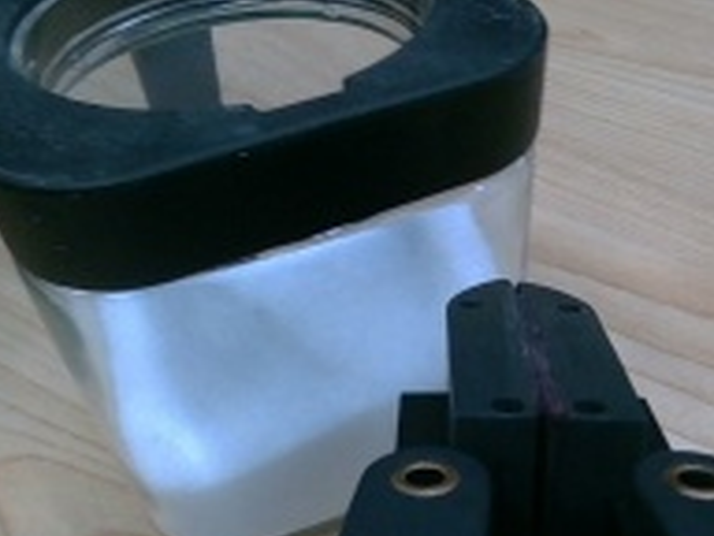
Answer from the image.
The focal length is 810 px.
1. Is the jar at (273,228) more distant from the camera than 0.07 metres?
yes
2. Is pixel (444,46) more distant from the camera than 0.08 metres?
yes
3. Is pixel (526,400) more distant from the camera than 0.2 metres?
no
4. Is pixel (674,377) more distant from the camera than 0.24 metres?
no
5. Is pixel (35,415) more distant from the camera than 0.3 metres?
no
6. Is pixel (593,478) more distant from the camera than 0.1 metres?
no
